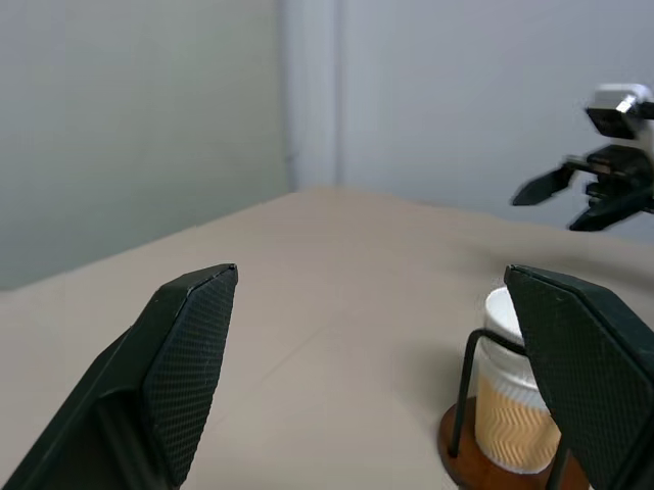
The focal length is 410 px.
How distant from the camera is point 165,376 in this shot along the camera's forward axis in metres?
0.063

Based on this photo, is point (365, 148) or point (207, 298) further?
point (365, 148)

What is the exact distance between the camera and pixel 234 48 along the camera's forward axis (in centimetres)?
91.1

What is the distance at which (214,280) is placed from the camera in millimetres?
86

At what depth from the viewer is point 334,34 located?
99.1cm

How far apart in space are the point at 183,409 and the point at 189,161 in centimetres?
89.1

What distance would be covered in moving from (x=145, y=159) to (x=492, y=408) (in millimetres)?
794

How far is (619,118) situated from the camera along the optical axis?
1.171 feet

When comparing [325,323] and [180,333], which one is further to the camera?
[325,323]

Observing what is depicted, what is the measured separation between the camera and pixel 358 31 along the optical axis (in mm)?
954

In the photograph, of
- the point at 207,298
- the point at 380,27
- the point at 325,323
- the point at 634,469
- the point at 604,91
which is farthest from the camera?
the point at 380,27

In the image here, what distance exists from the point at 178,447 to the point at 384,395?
0.319m

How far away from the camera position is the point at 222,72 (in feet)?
2.956

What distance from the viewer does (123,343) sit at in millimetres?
64

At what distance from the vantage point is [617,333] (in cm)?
6.4

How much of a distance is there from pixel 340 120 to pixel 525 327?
3.370 ft

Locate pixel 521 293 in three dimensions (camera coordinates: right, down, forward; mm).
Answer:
(46, 11, 95)

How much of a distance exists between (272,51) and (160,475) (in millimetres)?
1078

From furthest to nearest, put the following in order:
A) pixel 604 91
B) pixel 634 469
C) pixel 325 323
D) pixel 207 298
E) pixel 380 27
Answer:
pixel 380 27
pixel 325 323
pixel 604 91
pixel 207 298
pixel 634 469

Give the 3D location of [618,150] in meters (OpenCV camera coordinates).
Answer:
(0.291, -0.095, 0.393)

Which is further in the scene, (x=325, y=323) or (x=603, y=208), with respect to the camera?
(x=325, y=323)

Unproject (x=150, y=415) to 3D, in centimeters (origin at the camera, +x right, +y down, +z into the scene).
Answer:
(-2.6, 2.6, 6.0)

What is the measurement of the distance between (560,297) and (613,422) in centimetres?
2.3
